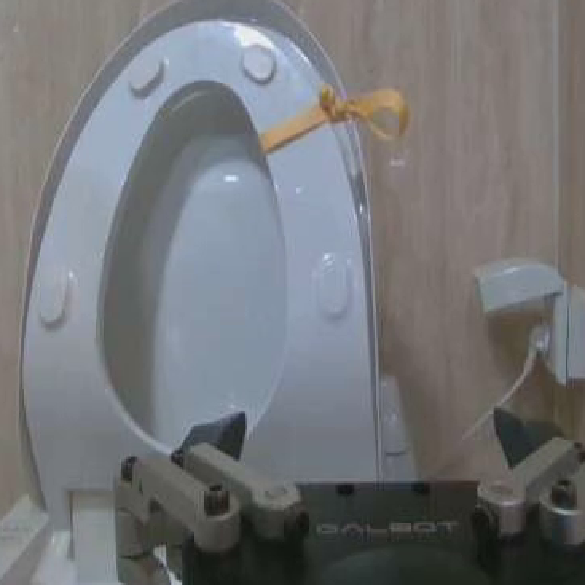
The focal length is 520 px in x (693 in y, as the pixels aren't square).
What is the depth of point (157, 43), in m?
0.580
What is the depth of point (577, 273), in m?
0.759
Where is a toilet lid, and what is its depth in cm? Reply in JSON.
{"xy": [200, 276], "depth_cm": 60.6}
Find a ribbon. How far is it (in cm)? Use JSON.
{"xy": [356, 109], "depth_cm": 54.8}
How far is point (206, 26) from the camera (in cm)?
58.0
